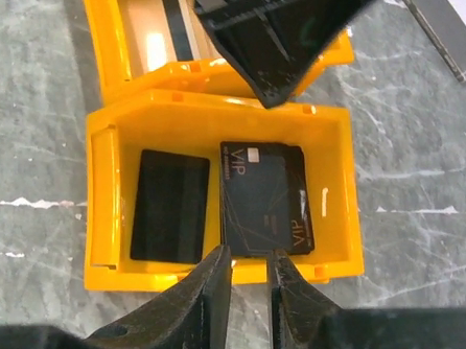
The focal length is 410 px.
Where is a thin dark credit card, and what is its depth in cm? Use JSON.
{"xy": [266, 218], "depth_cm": 31.4}
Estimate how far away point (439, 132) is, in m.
0.43
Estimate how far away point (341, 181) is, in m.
0.29
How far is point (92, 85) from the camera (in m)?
0.32
